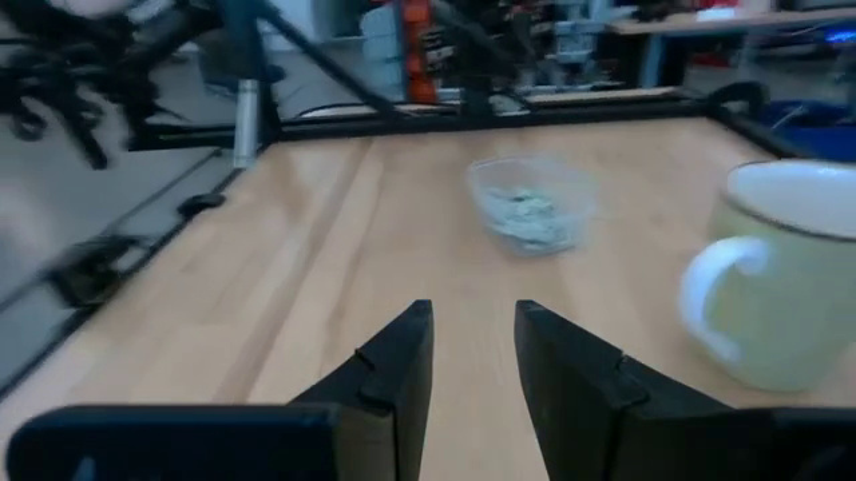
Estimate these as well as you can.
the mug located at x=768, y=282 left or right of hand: right
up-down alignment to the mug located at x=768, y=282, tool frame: 1.7 inches down
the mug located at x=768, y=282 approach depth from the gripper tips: 4.3 inches
